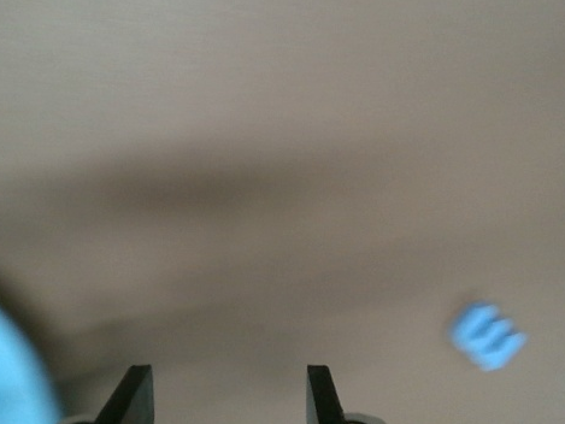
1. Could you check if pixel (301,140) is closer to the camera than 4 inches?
No.
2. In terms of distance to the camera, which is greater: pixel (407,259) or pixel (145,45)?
Pixel (407,259).
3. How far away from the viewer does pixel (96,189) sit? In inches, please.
Around 7.6 inches.
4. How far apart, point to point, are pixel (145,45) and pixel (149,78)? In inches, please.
Around 0.5 inches.
